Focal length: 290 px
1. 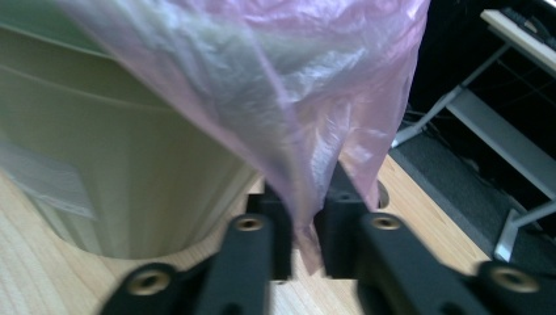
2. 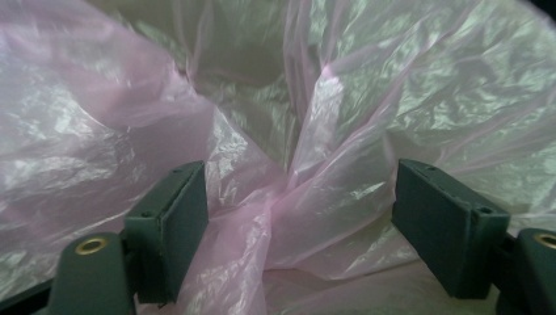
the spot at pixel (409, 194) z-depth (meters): 0.1
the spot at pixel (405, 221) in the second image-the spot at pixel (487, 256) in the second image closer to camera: spot at pixel (487, 256) in the second image
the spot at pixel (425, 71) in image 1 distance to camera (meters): 1.6
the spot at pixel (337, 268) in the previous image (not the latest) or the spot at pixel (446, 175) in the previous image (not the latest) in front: spot at pixel (337, 268) in the previous image (not the latest)
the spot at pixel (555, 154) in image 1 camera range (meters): 1.5
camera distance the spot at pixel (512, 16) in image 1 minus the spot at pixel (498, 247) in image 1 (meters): -0.2
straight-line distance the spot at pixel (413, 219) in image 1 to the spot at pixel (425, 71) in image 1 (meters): 1.5
